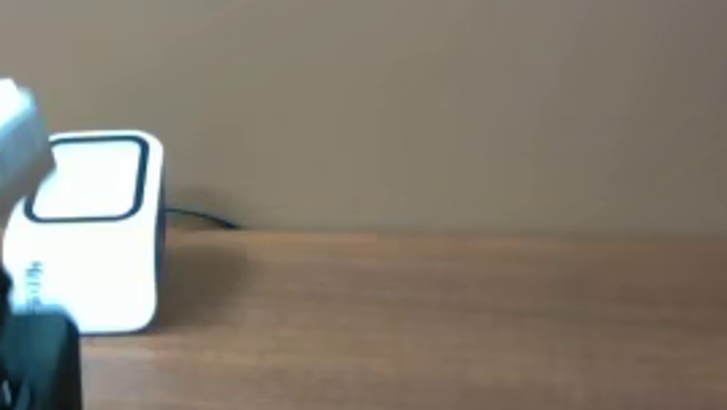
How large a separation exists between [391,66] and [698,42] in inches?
7.27

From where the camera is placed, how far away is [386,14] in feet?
1.915

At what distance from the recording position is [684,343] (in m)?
0.510

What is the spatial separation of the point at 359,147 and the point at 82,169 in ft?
0.631

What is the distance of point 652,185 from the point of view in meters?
0.629

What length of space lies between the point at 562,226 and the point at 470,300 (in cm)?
12.6

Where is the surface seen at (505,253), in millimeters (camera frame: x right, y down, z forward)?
(90, 33, 609)

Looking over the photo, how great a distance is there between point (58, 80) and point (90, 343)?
211 mm

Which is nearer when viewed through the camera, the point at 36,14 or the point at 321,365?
the point at 321,365

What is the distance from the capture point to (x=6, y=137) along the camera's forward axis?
0.215 m

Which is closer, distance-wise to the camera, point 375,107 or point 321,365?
point 321,365

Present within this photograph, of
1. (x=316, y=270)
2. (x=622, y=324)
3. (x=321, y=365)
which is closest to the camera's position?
(x=321, y=365)

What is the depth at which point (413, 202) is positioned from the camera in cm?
63.6

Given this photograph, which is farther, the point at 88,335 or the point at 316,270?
the point at 316,270

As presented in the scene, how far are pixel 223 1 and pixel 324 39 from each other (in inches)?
2.78

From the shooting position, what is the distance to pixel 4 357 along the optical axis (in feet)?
0.565

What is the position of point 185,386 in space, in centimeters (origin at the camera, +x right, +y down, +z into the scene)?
(-9.4, 9.6, 45.3)

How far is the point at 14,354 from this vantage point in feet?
0.577

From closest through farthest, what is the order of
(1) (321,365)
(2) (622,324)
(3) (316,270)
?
(1) (321,365) → (2) (622,324) → (3) (316,270)

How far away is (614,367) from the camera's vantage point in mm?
484

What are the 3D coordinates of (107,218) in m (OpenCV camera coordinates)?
(-0.150, 0.008, 0.497)

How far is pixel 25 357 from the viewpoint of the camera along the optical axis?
0.176 m

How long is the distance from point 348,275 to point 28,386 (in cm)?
40.9
